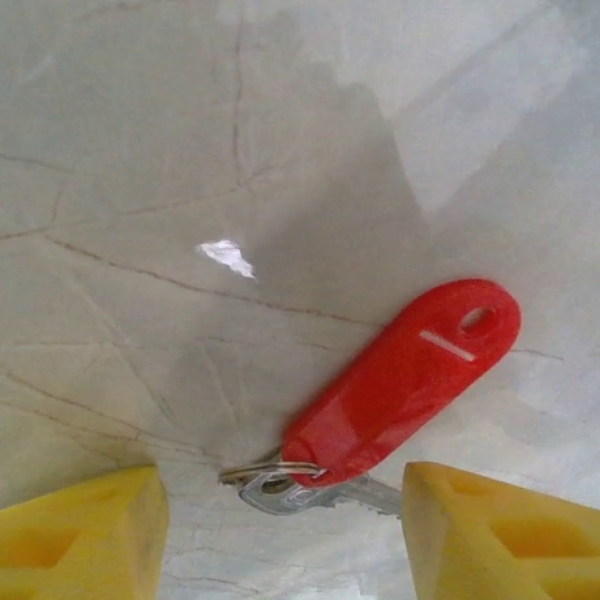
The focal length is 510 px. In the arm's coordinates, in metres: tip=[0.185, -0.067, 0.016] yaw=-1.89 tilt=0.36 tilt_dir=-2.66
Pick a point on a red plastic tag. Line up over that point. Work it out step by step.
Red plastic tag: pixel (453, 333)
Where the gripper would land: (279, 476)
Gap right in the picture ≈ 0.027 m
Gap up in the picture ≈ 0.032 m
Picture right, in the arm's axes = (cos(yaw), sin(yaw)) = (cos(-1.89), sin(-1.89)) = (-0.314, -0.949)
Picture up, in the arm's axes = (-sin(yaw), cos(yaw)) = (0.949, -0.314)
Move = gap right × picture right + gap up × picture up = 0.027 × (-0.314, -0.949) + 0.032 × (0.949, -0.314) = (0.022, -0.036) m
New position = tip + move = (0.185, -0.067) + (0.022, -0.036) = (0.207, -0.103) m
Distance to move = √(0.022² + (-0.036)²) = 0.042 m
Lined up before the move (within 0.02 m)? 0.042 ≥ 0.02, so no
